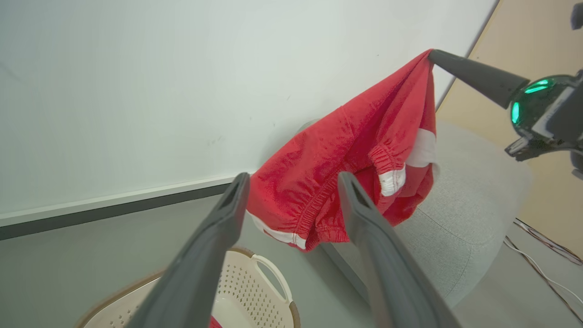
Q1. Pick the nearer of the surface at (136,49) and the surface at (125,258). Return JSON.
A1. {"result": "surface at (136,49)"}

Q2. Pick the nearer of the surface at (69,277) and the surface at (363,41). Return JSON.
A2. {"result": "surface at (69,277)"}

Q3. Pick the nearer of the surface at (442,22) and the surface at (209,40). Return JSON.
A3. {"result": "surface at (209,40)"}

